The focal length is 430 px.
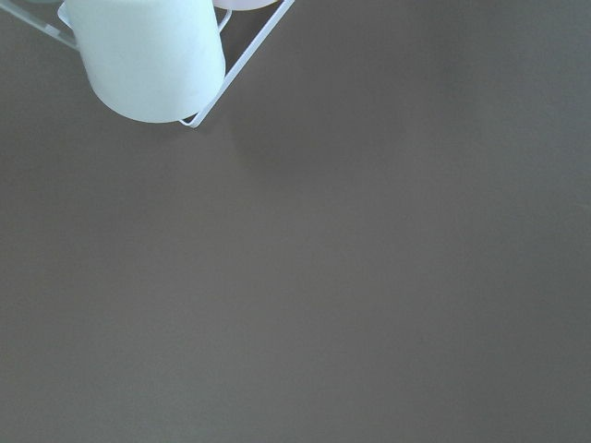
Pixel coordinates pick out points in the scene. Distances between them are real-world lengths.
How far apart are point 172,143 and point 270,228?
0.324 feet

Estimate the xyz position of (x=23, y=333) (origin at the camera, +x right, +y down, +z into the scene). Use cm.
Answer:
(-22.0, 8.9, 34.6)

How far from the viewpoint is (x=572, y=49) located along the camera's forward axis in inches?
11.74

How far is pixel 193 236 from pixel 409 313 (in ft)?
0.573

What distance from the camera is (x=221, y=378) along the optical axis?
33.8 centimetres

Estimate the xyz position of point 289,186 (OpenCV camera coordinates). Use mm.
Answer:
(-5, -28, 323)

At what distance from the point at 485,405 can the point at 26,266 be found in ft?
1.232

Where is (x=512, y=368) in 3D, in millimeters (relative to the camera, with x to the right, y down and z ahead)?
(163, 109, 323)

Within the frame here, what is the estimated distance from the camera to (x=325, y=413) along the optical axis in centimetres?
33.4

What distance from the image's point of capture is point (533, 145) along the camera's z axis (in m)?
0.307

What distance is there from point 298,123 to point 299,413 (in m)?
0.223

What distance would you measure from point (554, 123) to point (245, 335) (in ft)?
0.903

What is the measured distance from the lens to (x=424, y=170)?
31.4 centimetres

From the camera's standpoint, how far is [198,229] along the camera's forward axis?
33.1 centimetres

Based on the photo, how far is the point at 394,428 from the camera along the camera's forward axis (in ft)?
1.088

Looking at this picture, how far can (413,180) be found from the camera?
1.034 feet

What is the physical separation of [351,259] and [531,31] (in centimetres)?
20.5

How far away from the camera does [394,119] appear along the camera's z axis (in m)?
0.313
